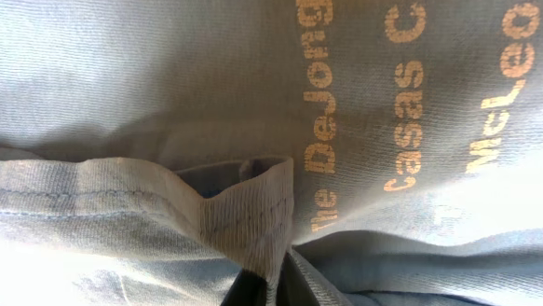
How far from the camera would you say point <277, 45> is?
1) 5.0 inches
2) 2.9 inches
2
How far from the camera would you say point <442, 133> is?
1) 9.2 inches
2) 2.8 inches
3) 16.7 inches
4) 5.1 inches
2
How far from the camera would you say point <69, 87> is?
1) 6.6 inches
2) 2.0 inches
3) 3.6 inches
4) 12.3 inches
3
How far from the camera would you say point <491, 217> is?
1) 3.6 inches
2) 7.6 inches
1
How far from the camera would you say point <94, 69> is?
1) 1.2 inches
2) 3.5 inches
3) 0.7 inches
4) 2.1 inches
2
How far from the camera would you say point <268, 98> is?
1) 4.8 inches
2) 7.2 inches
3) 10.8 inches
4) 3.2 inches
4
